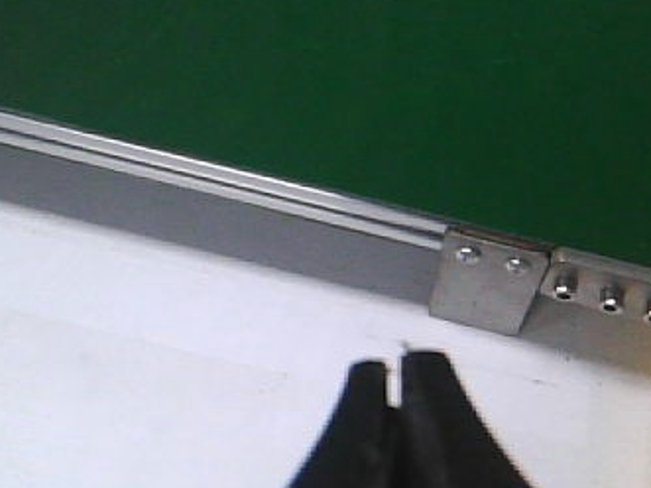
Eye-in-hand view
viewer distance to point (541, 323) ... 354 millimetres
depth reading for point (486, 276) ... 310 millimetres
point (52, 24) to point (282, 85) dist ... 79 millimetres
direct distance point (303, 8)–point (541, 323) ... 142 millimetres
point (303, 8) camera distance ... 328 millimetres
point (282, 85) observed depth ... 315 millimetres
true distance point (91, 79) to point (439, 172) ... 116 millimetres
